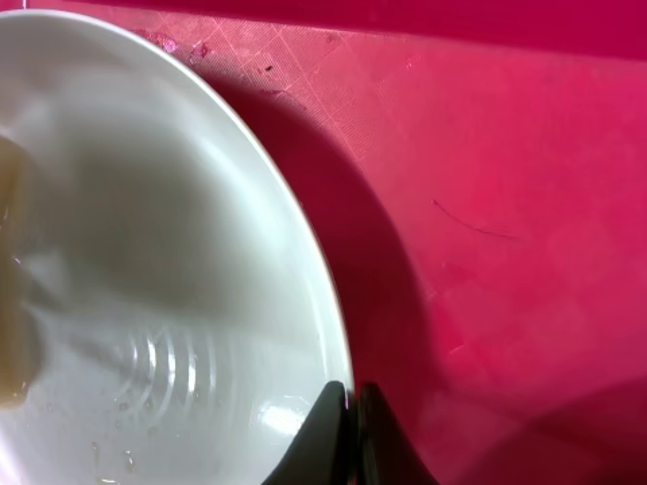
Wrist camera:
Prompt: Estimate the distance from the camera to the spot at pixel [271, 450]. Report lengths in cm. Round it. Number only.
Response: 12

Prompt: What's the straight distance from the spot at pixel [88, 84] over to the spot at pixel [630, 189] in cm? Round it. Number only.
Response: 14

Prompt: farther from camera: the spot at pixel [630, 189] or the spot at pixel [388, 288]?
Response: spot at pixel [388, 288]

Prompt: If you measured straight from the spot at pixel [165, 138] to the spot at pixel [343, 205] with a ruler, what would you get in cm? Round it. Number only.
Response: 5

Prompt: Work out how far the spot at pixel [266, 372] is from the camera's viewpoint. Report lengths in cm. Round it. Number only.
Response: 12

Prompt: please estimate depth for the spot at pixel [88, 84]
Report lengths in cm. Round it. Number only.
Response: 13

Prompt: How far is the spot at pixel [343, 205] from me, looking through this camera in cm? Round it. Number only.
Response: 11

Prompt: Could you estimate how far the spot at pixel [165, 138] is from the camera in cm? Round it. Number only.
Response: 12

